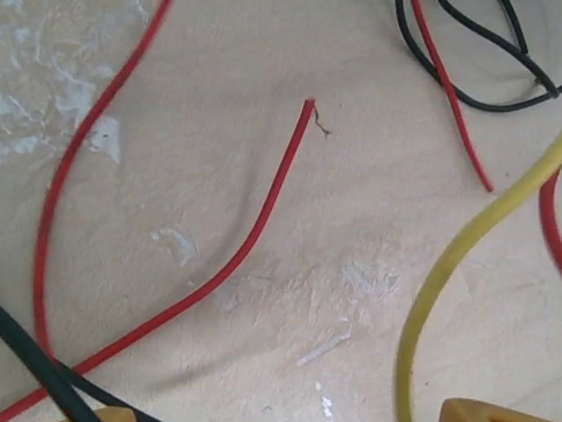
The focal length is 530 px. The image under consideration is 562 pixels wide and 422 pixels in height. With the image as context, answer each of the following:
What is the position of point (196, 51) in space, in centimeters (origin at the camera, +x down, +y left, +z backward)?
(-5.4, 2.9, -18.0)

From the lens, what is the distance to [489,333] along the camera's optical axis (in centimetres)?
22.4

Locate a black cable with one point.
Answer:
[57,379]

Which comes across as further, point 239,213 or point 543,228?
point 543,228

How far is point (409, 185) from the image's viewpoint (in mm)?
215

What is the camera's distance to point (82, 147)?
0.158 meters

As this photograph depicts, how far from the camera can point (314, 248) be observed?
190mm

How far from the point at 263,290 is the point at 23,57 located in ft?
0.337

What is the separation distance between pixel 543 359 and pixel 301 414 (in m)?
0.129

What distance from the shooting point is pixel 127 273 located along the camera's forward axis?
15.8cm

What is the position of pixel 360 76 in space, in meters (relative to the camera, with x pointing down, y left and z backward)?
(-0.053, -0.032, -0.211)

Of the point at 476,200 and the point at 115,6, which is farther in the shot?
the point at 476,200

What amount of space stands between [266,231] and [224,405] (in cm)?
5.9

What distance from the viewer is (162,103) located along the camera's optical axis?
0.562ft

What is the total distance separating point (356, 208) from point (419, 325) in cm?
5.2

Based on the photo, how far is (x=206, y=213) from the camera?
17.3 centimetres

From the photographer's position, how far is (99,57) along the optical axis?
0.164m

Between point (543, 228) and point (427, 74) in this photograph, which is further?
point (543, 228)

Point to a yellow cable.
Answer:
(487,217)
